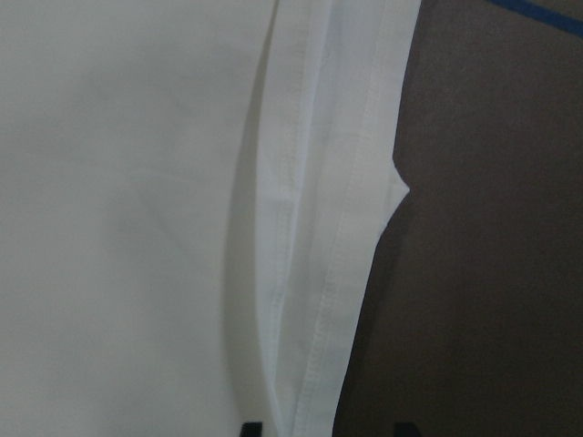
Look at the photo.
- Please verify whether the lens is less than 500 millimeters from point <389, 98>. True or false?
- true
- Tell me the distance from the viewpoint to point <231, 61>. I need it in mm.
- About 215 millimeters from the camera.
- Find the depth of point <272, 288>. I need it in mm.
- Its depth is about 198 millimeters.
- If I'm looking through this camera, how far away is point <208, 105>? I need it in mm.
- About 209 millimeters.
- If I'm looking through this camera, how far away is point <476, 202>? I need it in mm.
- Roughly 222 millimeters from the viewpoint.
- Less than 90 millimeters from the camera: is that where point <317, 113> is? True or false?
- false
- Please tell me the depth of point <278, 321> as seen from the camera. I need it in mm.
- The camera is 196 millimeters from point <278, 321>.
